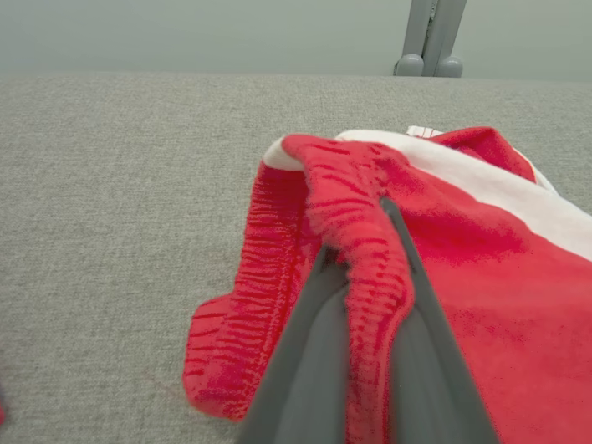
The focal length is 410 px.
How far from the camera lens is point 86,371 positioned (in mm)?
159

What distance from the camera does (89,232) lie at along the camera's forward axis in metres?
0.198

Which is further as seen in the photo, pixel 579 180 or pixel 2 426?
pixel 579 180

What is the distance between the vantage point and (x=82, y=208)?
208 millimetres

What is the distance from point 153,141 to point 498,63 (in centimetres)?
54.3

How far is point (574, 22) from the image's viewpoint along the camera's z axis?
0.514 meters

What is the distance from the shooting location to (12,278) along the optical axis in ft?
0.605

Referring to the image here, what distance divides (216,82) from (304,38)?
299 millimetres

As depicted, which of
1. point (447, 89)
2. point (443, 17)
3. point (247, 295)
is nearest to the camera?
point (247, 295)

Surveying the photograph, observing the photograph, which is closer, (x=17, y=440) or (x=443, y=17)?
(x=17, y=440)

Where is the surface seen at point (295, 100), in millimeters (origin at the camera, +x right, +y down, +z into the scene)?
(0, -82, 274)

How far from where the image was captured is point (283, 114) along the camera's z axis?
0.260 meters

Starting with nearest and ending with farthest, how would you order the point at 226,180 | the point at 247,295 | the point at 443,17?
the point at 247,295
the point at 226,180
the point at 443,17

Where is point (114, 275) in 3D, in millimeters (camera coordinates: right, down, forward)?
(-74, 22, 183)

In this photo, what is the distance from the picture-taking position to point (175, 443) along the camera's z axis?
0.471ft

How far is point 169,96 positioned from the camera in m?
0.277

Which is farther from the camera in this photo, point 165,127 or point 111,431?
point 165,127

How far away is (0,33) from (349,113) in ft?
1.650

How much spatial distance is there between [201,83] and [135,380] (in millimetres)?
204

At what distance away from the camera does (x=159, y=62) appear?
56.3cm

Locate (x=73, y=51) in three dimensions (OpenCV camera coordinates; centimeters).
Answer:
(-28.4, -22.0, 54.7)

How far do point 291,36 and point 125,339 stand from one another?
0.477 meters
